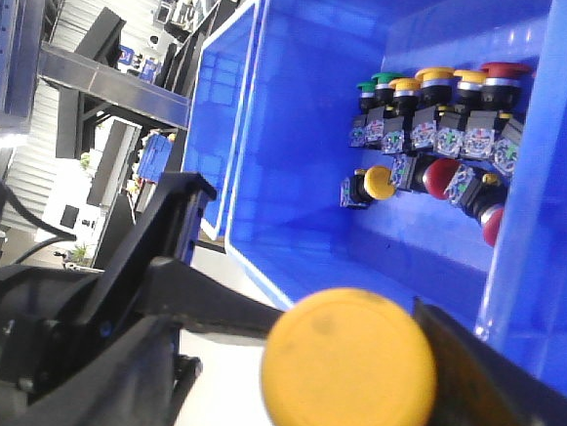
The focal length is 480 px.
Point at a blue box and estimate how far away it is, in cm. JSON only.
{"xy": [293, 167], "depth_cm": 58.3}
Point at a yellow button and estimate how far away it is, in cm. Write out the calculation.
Position in the image: (346, 372)
Endpoints: (261, 374), (436, 374)
Apparent size = 436 - 261 = 175 px
Physical size ≈ 3.3 cm
Distance from the camera = focal length × physical size / apparent size = 480 × 3.3 / 175 = 9.1 cm
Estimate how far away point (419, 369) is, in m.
0.09
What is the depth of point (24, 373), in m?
0.15
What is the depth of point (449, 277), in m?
0.43
